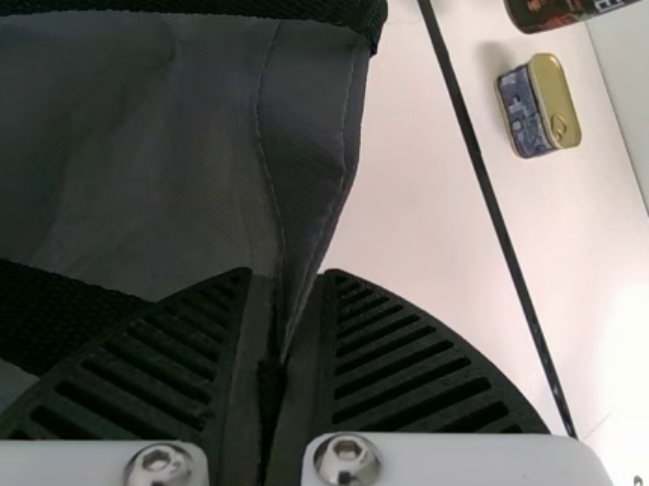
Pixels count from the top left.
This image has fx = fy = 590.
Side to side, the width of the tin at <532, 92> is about 6.6 cm.
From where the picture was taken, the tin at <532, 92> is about 58.2 cm away.
